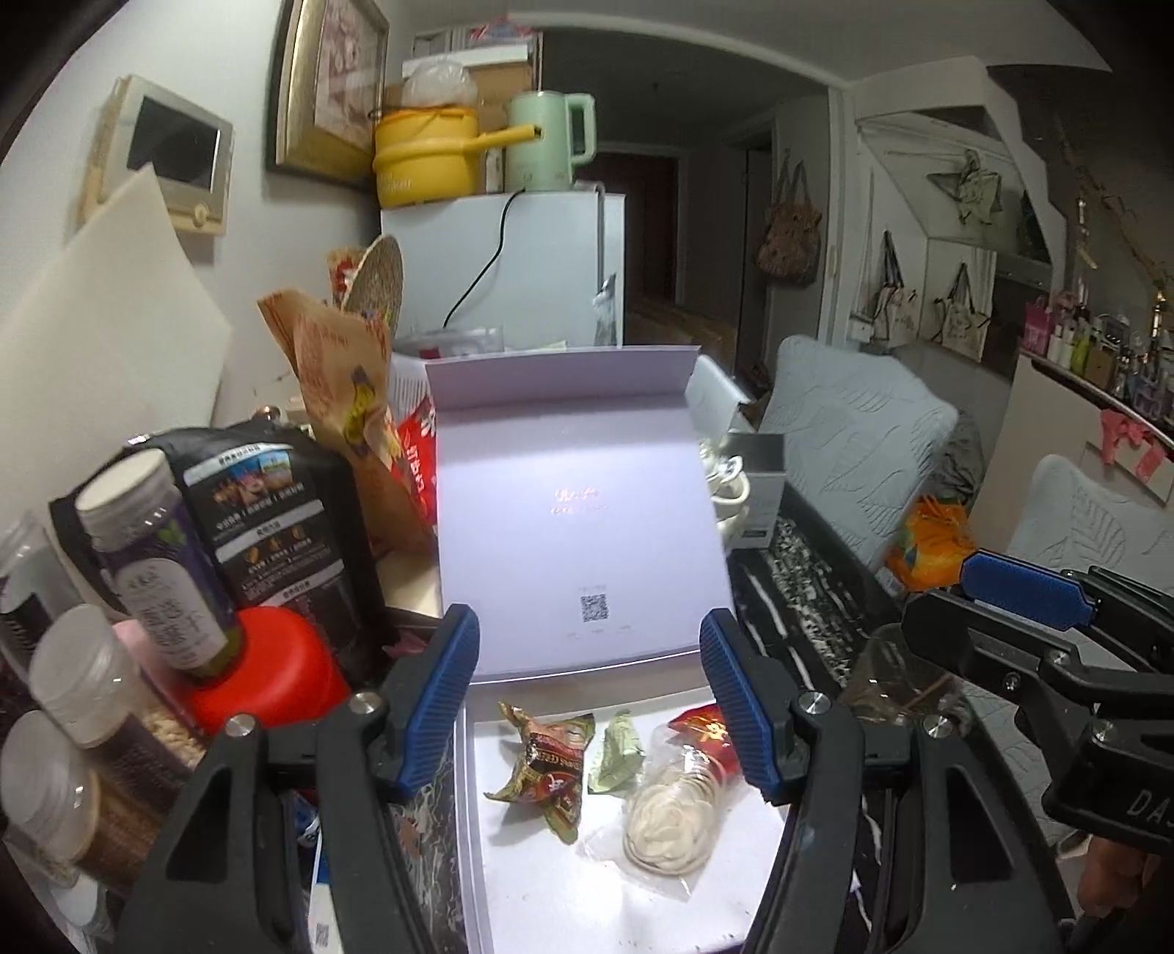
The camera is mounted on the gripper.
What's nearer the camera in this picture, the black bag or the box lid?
the black bag

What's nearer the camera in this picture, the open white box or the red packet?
the open white box

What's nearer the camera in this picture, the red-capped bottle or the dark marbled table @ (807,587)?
the red-capped bottle

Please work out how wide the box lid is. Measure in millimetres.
roughly 220 mm

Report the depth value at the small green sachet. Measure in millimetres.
roughly 278 mm

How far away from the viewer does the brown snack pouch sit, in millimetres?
roughly 248 mm

